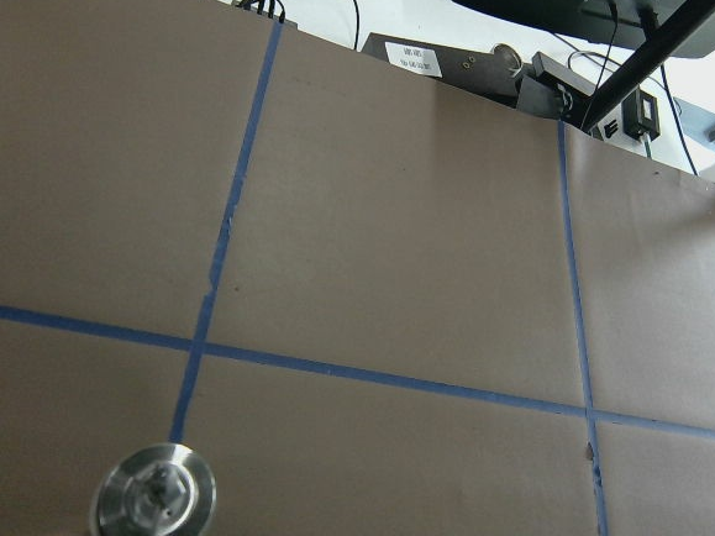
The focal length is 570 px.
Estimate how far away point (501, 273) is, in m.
0.64
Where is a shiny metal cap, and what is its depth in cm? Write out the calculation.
Position in the image: (161, 492)
Edge pixels: (99, 489), (215, 489)
Size in the image = 215 - 99 = 116 px
True size ~ 5.3 cm
Distance from the camera = focal length * true size / size in the image = 570 * 5.3 / 116 = 26.0 cm
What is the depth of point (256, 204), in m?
0.55
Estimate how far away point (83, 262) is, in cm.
46.4
